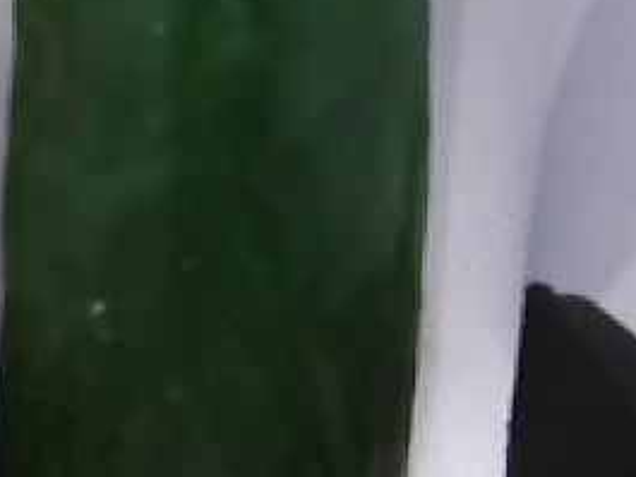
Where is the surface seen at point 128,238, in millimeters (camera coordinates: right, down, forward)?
(-16, 0, 100)

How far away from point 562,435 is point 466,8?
0.156ft

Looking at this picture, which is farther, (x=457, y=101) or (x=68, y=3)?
(x=457, y=101)

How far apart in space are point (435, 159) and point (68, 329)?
0.05 m

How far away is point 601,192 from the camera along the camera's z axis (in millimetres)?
137

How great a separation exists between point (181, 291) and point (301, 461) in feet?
0.06

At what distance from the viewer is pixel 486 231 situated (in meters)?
0.14

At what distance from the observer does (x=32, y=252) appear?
0.10 metres

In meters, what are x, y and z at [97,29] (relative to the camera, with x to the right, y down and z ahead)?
(-0.019, -0.018, 0.098)

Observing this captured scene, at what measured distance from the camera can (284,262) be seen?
0.328 feet

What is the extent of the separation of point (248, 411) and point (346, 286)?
0.044ft

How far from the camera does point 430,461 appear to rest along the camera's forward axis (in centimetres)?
14.9

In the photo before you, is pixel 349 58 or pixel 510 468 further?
pixel 510 468

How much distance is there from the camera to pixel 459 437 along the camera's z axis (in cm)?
14.8

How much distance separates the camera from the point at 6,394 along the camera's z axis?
109 mm

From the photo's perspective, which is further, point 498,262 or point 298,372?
point 498,262

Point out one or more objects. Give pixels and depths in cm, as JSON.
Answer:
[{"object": "cucumber", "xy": [210, 202], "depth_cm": 9.8}]

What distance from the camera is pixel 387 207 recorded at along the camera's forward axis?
0.346 ft
